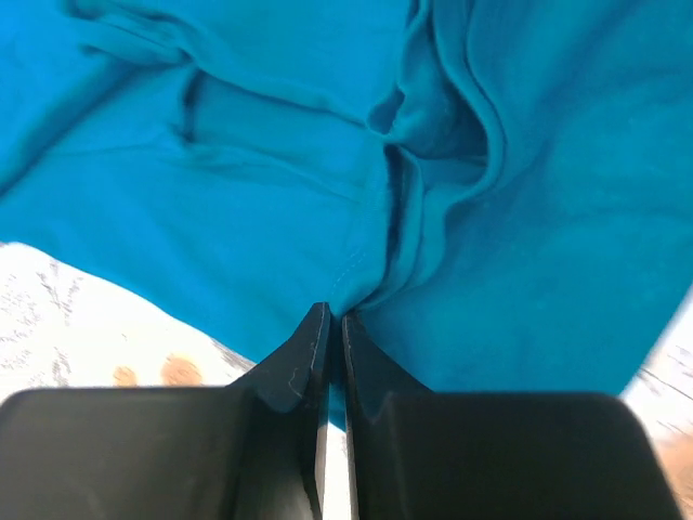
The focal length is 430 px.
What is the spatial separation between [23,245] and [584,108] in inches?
11.98

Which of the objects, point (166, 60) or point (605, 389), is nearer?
point (605, 389)

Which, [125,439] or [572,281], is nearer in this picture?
[125,439]

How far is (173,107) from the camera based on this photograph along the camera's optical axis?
20.2cm

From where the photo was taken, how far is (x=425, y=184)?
0.157 meters

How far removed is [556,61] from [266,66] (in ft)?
0.386

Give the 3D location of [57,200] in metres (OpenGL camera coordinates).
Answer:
(-0.158, 0.035, -0.237)

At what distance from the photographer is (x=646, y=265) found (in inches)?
5.95

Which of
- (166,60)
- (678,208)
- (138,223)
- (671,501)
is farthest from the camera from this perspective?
(138,223)

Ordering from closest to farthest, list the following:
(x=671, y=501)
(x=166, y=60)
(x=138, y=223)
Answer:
(x=671, y=501), (x=166, y=60), (x=138, y=223)

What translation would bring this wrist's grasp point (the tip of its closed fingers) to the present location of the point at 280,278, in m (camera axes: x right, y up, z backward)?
(-0.026, 0.011, -0.053)

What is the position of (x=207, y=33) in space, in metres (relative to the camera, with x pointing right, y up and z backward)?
(-0.059, 0.104, -0.189)

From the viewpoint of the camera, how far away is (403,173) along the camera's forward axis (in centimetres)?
16.2

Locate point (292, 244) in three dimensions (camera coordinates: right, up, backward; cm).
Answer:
(-2.1, 0.9, -19.9)

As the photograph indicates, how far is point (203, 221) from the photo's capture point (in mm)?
212

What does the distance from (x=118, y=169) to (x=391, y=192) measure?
152 mm

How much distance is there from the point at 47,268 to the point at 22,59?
11.7 centimetres

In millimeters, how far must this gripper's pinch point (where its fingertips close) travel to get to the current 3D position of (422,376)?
55

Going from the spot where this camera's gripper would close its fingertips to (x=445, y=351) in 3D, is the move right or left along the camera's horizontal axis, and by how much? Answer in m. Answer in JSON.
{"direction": "right", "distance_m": 0.045}

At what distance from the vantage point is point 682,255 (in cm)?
14.9

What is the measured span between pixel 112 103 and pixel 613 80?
0.743 ft

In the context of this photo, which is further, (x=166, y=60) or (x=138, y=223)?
(x=138, y=223)

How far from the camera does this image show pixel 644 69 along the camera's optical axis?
0.148m

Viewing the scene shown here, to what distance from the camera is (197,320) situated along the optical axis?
0.216m

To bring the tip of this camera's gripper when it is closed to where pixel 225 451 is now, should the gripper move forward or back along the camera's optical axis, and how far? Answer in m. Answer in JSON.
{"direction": "back", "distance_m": 0.113}

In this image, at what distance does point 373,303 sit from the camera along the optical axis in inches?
5.97

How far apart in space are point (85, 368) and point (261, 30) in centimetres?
21.2
